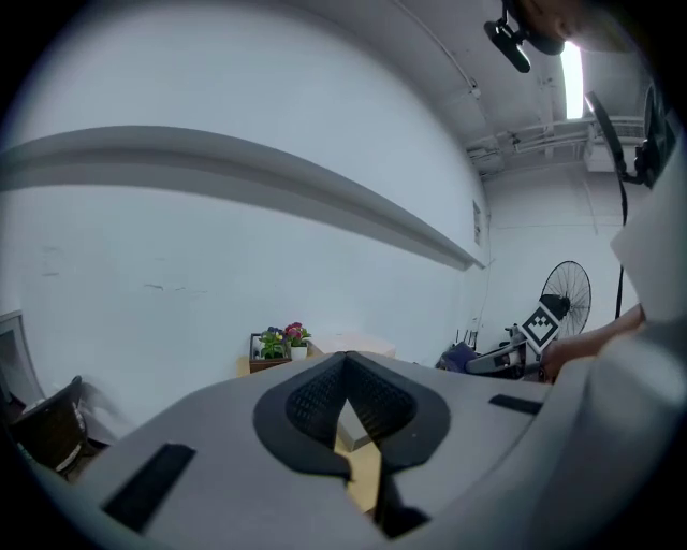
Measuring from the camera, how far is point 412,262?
110.3 cm

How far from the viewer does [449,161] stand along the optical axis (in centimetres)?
119.6

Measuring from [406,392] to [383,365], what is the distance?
0.027 m

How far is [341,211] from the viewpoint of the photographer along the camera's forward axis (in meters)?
0.758

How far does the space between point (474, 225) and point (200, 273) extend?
2.482m

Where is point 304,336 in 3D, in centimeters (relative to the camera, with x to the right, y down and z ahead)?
(-15.3, 23.8, 59.2)

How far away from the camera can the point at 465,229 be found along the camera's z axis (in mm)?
1363

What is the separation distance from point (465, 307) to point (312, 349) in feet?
7.231

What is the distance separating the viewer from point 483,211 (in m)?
1.959

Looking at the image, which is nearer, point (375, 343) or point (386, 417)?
point (386, 417)

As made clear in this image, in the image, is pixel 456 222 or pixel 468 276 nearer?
pixel 456 222

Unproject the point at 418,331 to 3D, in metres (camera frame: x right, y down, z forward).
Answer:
(0.603, 0.458, 1.213)

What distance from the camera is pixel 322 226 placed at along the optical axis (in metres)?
0.710

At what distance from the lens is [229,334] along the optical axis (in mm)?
518

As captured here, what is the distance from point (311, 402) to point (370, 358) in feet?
0.147

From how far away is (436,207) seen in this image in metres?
0.985

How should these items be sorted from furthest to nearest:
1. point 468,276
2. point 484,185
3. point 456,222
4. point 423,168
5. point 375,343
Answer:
1. point 484,185
2. point 468,276
3. point 456,222
4. point 423,168
5. point 375,343

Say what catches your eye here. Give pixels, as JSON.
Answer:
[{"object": "ceiling strip light", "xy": [573, 76]}]
